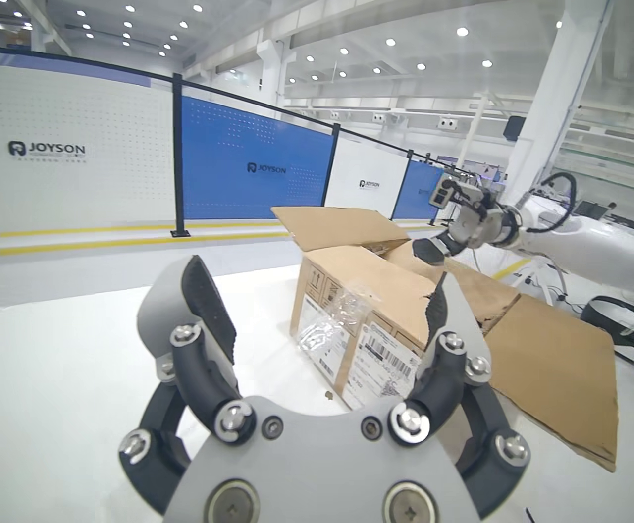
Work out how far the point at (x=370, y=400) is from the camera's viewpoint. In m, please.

about 0.283 m

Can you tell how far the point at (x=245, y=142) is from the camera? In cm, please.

about 200.6 cm

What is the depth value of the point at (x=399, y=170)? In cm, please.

about 329.7 cm

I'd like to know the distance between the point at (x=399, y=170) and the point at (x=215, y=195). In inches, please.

about 97.0 in

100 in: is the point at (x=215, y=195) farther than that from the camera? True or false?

false

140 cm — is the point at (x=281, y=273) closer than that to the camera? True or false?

true

